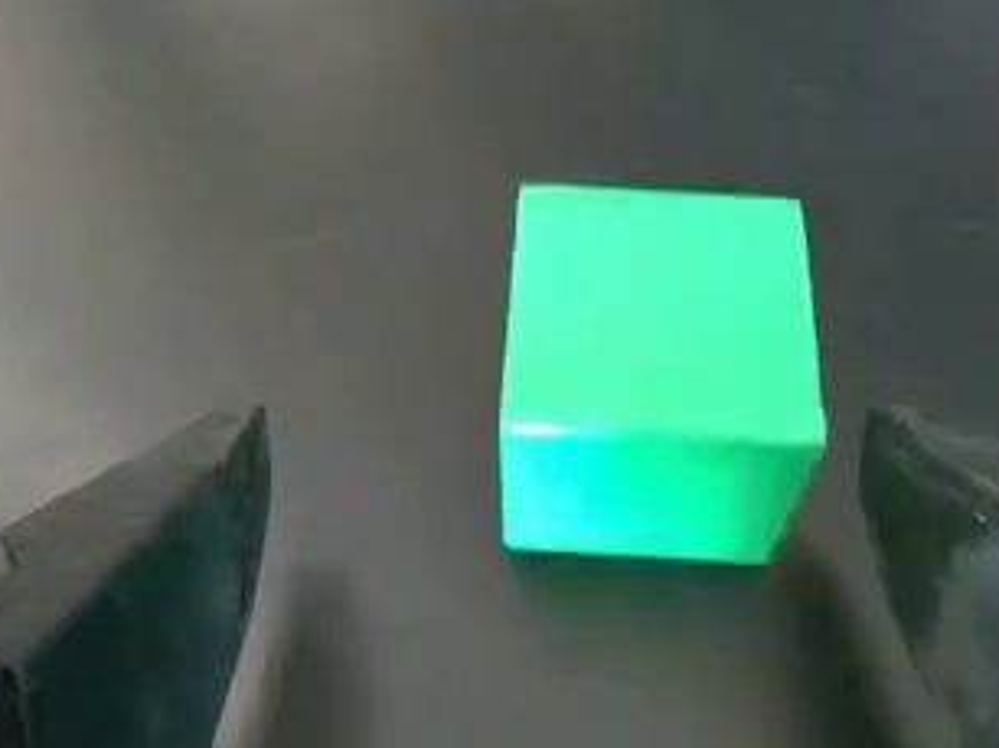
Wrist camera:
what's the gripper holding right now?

nothing, it's open

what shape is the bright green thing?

a cube

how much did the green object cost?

can't tell its price from a photo.

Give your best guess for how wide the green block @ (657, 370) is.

2.9 cm

